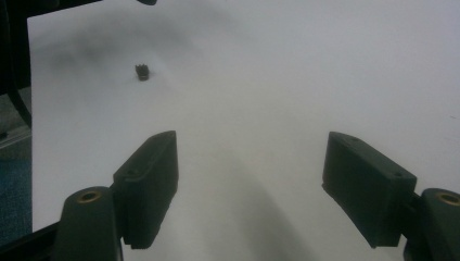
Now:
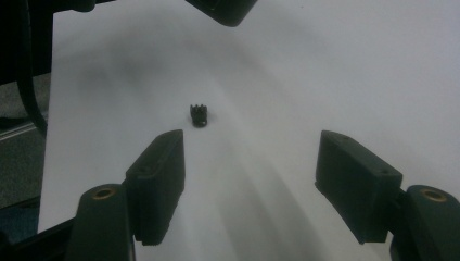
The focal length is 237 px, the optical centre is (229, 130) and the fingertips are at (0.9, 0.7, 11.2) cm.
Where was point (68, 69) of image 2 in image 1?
[43, 62]
